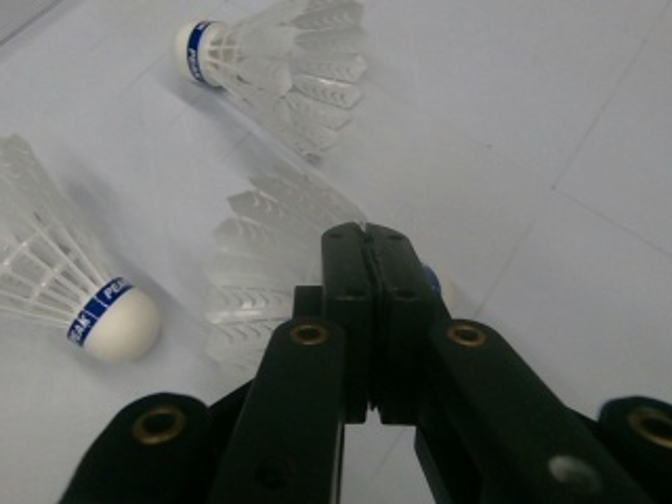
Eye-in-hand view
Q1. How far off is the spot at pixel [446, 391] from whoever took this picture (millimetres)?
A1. 66mm.

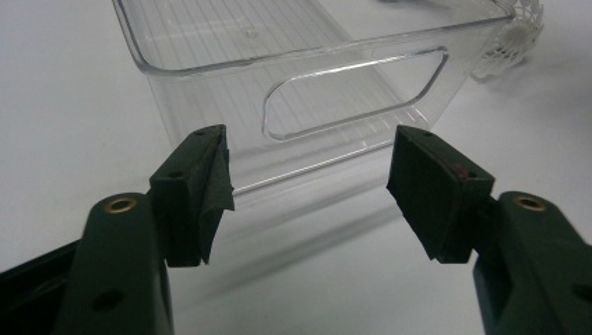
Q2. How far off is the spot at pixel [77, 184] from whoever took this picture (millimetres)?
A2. 147mm.

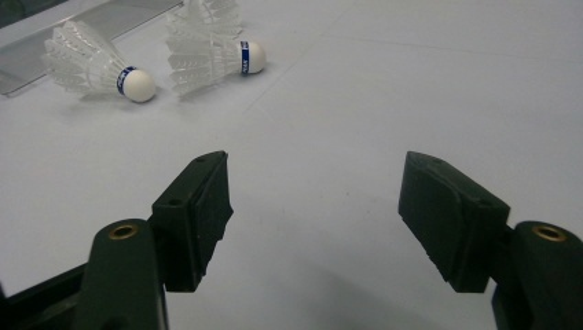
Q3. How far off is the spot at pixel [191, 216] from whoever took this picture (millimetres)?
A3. 70mm.

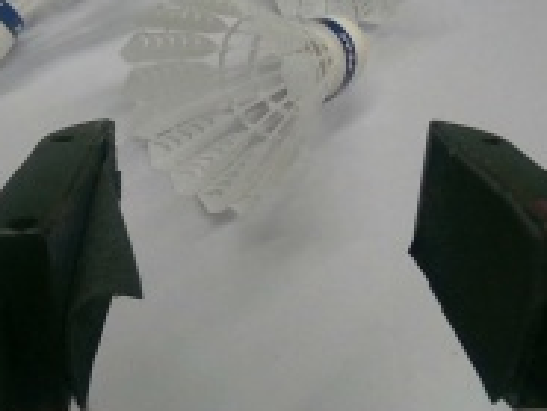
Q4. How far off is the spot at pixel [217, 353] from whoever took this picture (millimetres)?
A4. 174mm.

